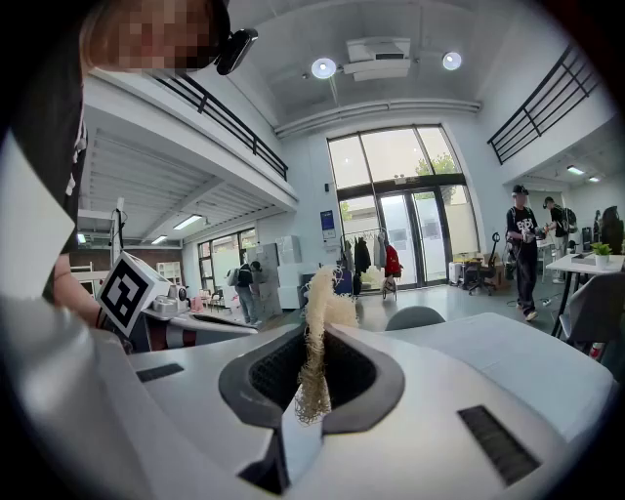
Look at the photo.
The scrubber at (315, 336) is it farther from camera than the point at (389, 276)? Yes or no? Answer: no
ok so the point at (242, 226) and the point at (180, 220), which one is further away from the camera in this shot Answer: point at (242, 226)
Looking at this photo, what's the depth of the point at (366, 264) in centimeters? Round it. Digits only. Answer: 315
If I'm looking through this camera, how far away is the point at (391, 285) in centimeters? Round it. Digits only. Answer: 287
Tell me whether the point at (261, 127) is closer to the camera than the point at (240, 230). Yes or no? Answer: yes
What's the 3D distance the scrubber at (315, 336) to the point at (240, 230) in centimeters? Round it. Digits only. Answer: 482
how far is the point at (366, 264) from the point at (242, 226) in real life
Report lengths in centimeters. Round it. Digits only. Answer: 367
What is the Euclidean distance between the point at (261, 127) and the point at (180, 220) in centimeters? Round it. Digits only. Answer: 312
